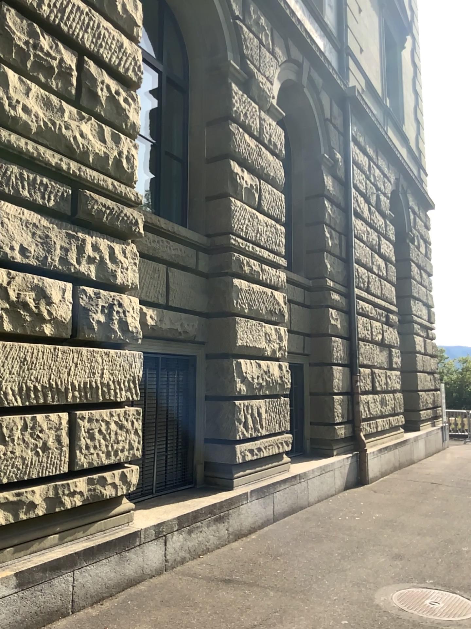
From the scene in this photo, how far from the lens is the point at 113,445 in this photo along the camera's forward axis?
4.43 meters

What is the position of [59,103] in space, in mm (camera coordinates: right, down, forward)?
(-1447, -1682, 4285)

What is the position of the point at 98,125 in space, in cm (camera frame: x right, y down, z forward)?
(-124, -166, 474)

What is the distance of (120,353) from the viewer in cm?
460

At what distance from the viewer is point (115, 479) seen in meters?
4.42

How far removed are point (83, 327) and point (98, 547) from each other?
1710 mm

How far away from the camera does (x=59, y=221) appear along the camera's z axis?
4.17m

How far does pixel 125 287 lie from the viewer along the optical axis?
189 inches

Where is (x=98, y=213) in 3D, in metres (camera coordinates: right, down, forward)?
(-1.20, -0.82, 4.57)

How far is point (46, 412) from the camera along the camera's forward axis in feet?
12.6

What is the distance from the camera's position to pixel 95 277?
4.45 metres

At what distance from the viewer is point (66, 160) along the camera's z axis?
14.2 feet

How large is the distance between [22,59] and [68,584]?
12.9ft

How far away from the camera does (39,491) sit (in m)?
3.75
